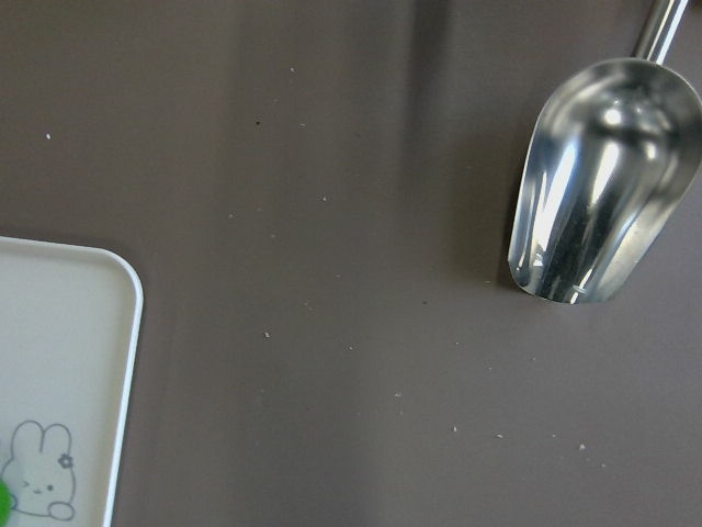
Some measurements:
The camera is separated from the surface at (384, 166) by 341 millimeters.
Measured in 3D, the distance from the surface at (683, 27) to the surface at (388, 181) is 219 millimeters.
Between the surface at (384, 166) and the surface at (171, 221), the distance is 150 millimeters.
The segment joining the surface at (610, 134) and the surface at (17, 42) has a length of 409 millimeters.
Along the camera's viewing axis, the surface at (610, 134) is 305 millimeters out.
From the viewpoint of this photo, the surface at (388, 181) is 340 millimeters away.
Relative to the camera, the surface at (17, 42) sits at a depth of 362 millimeters.
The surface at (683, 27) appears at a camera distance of 333 millimeters.
